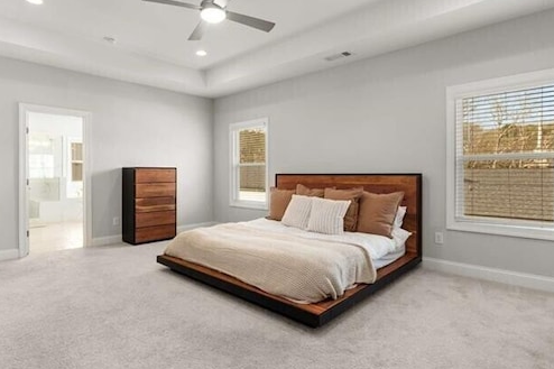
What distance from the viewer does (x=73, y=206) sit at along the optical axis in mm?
7739

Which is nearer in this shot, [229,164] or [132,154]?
[132,154]

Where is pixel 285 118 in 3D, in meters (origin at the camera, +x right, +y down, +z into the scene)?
(0.12, -1.07, 5.43)

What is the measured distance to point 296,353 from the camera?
2169 millimetres

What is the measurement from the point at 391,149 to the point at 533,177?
1390 millimetres

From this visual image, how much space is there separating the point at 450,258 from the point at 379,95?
6.89ft

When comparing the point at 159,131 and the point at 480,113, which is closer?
the point at 480,113

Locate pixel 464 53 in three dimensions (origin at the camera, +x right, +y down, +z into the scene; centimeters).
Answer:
(200, -142, 377)

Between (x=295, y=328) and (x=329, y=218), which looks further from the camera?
(x=329, y=218)

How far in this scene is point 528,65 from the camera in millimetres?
3436

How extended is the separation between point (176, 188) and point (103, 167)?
1.22 meters

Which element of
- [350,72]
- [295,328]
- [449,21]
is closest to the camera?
[295,328]

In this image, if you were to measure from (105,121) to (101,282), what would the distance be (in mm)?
2707

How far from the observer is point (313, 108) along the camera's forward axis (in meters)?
5.08

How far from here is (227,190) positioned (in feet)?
21.0

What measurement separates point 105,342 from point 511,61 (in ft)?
14.3

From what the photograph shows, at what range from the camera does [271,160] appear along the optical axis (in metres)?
5.66

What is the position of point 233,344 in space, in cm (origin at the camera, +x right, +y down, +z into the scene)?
(-29, 106, 225)

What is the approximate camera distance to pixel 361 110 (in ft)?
15.0

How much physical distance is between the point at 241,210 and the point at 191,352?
13.4ft

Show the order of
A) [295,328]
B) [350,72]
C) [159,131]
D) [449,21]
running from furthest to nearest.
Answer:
[159,131]
[350,72]
[449,21]
[295,328]

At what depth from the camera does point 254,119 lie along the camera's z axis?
231 inches

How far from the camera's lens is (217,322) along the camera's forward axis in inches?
100
